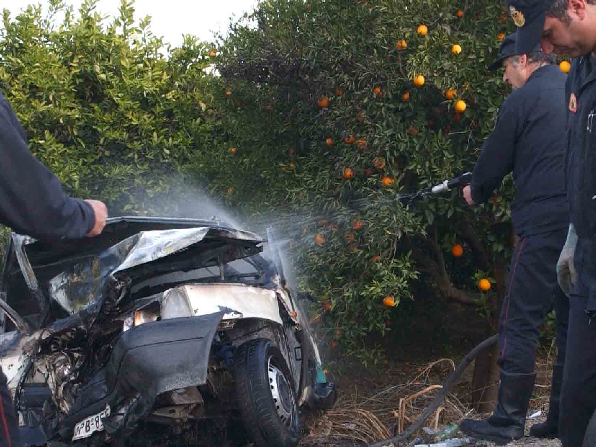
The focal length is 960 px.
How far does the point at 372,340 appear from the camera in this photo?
7.62m

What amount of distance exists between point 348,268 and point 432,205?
688mm

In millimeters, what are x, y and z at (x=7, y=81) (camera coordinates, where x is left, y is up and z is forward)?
(2357, 1143, 8013)

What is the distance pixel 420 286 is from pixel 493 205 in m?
1.29

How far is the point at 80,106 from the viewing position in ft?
27.1

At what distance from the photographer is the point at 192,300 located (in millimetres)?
5426

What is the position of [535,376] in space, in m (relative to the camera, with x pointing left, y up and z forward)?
(-1.50, -0.97, 6.01)

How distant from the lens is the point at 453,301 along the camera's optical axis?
7573 mm

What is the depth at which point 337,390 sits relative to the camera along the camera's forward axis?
6906 millimetres

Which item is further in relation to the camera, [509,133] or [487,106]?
[487,106]

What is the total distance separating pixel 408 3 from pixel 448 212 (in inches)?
53.6

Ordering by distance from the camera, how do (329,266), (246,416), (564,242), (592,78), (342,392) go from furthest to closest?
(342,392), (329,266), (246,416), (564,242), (592,78)

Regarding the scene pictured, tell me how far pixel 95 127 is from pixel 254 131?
5.34 ft

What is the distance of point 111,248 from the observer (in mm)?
5563

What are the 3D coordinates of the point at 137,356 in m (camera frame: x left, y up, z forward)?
(0.83, -0.69, 4.97)

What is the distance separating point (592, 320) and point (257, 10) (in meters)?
4.91

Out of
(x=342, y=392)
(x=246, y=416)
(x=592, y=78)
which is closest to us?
(x=592, y=78)

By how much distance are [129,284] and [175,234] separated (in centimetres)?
39

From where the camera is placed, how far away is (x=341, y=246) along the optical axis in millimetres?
6353

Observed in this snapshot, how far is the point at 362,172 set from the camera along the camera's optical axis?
6.34 metres

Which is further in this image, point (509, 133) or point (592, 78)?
point (509, 133)

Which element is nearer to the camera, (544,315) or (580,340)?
(580,340)

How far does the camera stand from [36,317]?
5883mm
